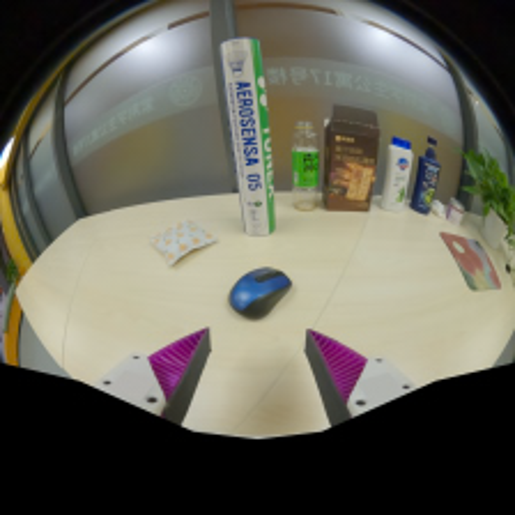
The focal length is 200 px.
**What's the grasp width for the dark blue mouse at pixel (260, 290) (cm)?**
7.5 cm

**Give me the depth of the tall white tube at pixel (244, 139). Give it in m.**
0.275 m

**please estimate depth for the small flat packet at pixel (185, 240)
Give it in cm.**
36.9 cm

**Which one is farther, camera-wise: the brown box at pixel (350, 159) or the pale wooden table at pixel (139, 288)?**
the brown box

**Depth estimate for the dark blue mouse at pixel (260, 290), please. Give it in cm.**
25.2 cm

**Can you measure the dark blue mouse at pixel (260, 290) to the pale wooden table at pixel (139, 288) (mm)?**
228 mm

